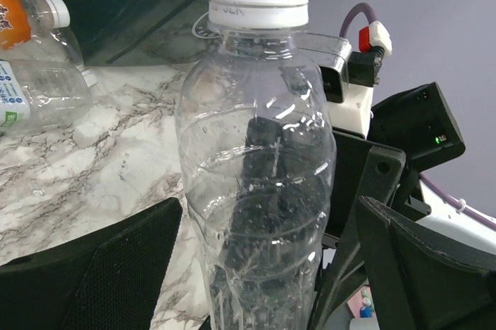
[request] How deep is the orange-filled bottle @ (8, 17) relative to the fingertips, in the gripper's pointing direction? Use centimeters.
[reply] 20.4 cm
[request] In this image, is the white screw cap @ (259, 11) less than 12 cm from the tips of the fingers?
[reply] yes
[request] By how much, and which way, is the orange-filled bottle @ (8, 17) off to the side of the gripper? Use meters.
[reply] left by 0.242 m
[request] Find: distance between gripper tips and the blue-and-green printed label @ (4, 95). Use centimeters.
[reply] 29.5 cm
